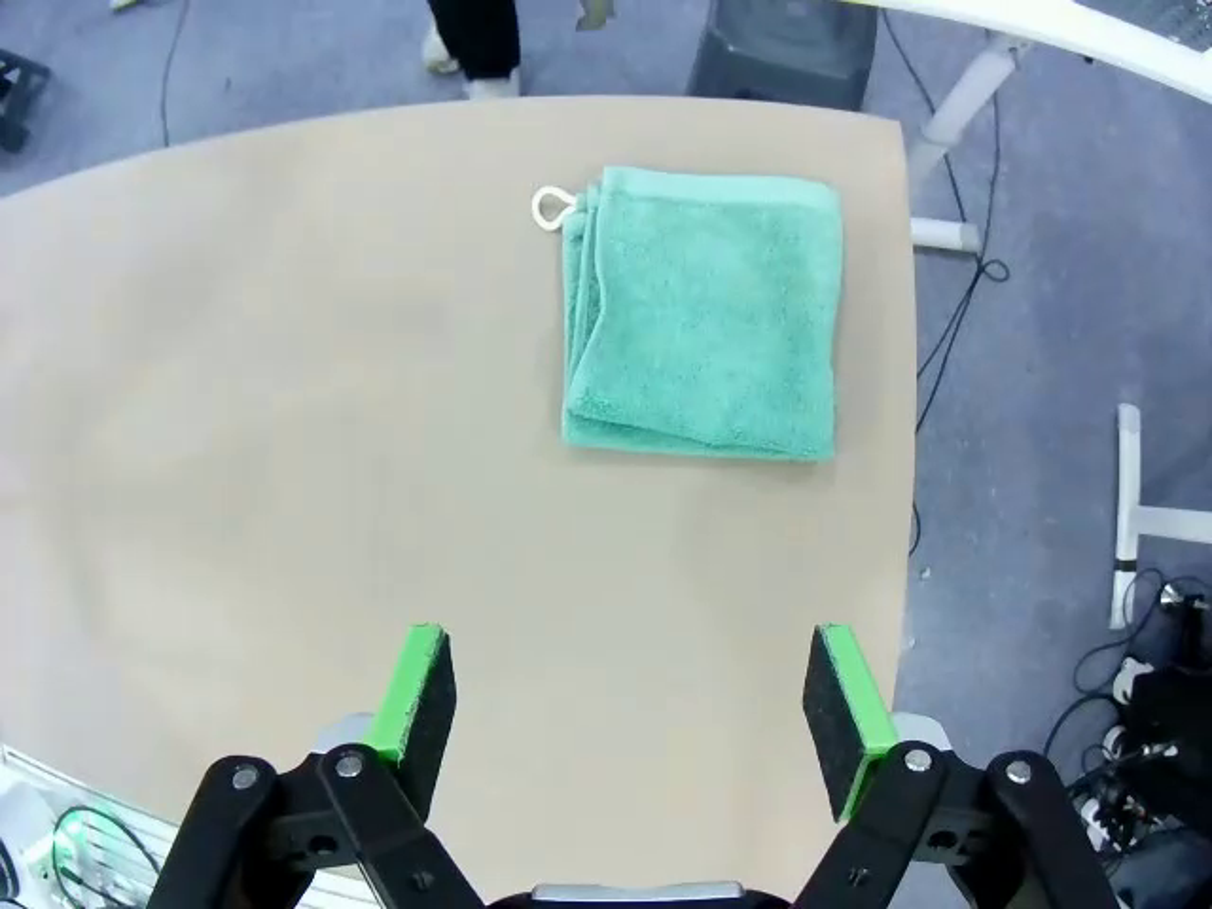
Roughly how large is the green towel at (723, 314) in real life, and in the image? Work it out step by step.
True size ≈ 17.2 cm
Edge pixels: (565, 306), (833, 320)
Size in pixels = sqrt((833 - 565)^2 + (320 - 306)^2) = 268 px
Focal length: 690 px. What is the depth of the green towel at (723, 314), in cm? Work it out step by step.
Distance from the camera = focal length * true size / size in pixels = 690 * 17.2 / 268 = 44.3 cm
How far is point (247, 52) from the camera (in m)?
1.423
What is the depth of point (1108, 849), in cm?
117.1
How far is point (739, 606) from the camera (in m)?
0.435
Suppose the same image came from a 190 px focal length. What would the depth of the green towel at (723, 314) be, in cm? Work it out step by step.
Distance from the camera = focal length * true size / size in pixels = 190 * 17.2 / 268 = 12.2 cm
